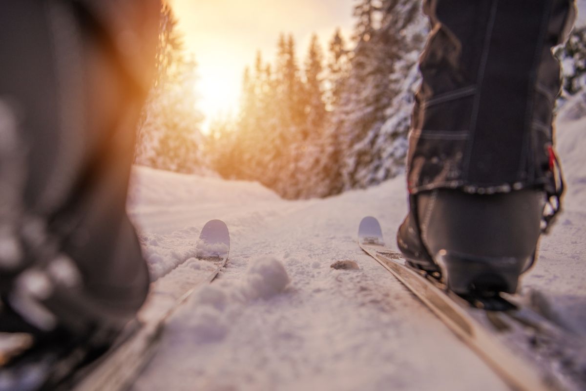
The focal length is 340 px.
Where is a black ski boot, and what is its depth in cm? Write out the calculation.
Location: (473, 237)
Edges: (397, 238), (538, 237)
Span in pixels = √((538 − 397)² + (238 − 237)²) = 141 px
Actual span ≈ 12.7 cm
Distance = focal length × actual span ÷ span in pixels = 340 × 12.7 ÷ 141 = 30.6 cm
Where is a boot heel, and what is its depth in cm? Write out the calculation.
Location: (481, 272)
Edges: (442, 270), (519, 274)
Span in pixels = √((519 − 442)² + (274 − 270)²) = 77 px
Actual span ≈ 6.9 cm
Distance = focal length × actual span ÷ span in pixels = 340 × 6.9 ÷ 77 = 30.5 cm
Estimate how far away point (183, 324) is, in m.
0.26
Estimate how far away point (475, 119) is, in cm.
30.3
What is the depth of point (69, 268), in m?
0.23
